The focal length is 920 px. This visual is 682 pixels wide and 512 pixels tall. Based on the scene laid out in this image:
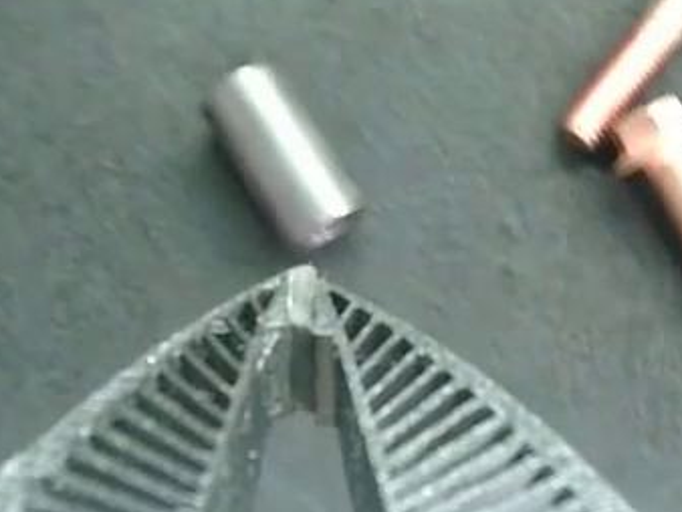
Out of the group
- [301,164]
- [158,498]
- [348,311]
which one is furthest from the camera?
[301,164]

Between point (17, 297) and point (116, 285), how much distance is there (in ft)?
0.064

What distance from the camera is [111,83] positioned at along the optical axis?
0.642 feet

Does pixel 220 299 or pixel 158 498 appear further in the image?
pixel 220 299

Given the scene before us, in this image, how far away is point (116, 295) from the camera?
18.8cm

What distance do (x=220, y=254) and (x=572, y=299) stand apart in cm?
7.2

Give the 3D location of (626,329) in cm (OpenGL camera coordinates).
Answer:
(5.8, -1.5, -18.5)

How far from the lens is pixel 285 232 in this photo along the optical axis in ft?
0.594

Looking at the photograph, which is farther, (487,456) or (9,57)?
(9,57)

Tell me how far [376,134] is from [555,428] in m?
0.070

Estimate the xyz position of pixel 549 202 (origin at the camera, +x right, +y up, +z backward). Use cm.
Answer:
(4.4, 1.1, -18.9)

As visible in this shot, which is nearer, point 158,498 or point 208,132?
point 158,498

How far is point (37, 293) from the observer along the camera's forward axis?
189 mm

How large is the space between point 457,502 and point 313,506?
9.5 centimetres

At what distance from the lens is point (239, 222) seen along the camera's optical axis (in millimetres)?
190

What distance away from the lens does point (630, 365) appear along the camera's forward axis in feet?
0.604

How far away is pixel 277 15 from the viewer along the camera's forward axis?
0.197m

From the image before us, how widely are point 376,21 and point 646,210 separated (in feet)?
0.232

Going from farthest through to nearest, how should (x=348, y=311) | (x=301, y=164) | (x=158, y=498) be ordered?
(x=301, y=164) > (x=348, y=311) > (x=158, y=498)

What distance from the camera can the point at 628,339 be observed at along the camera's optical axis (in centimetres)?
18.5

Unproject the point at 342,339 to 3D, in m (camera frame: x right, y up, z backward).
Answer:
(0.000, -0.010, -0.117)

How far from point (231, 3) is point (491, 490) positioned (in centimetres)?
13.8

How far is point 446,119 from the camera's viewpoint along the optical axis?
193 millimetres
